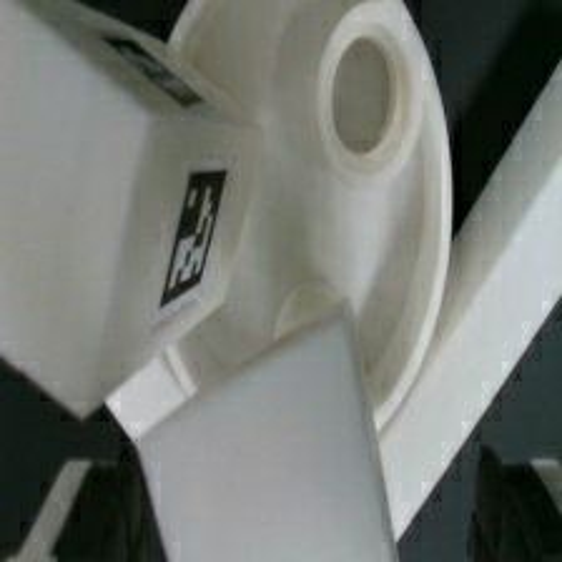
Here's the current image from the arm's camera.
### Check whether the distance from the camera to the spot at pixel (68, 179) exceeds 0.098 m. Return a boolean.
false

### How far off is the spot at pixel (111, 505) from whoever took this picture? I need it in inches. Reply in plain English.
The range from the camera to the spot at pixel (111, 505) is 2.8 in.

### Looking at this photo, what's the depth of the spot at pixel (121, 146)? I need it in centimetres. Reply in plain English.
The camera is separated from the spot at pixel (121, 146) by 6.7 cm.

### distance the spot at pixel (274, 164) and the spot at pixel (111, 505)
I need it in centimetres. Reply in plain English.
The direct distance between the spot at pixel (274, 164) and the spot at pixel (111, 505) works out to 9.2 cm.

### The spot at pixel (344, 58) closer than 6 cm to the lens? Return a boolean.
false

